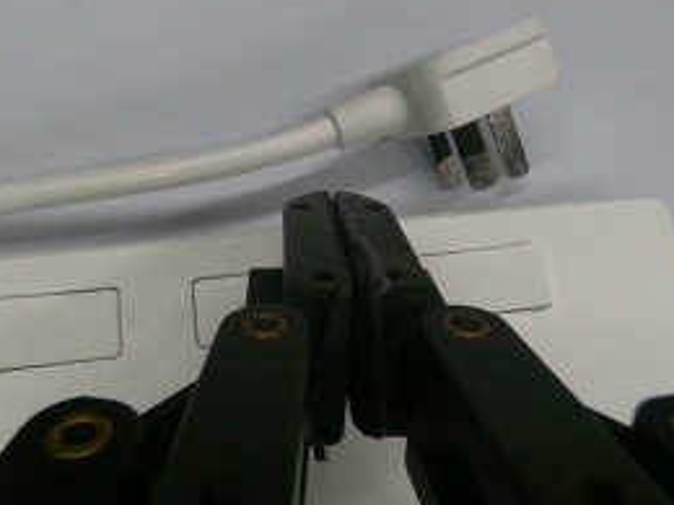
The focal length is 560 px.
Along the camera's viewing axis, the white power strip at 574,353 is 4.7 inches out.
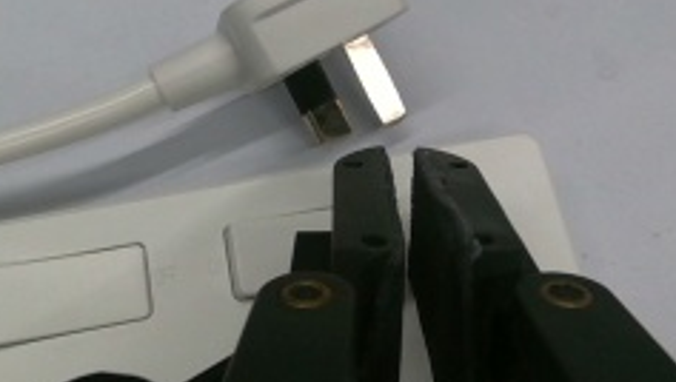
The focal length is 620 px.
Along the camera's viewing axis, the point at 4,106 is 5.8 inches out.
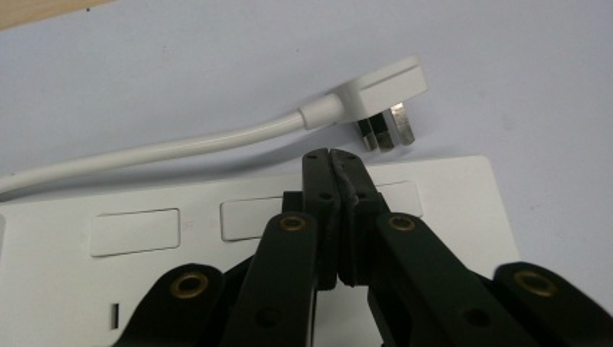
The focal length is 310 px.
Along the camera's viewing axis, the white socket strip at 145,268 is 4.1 inches out.
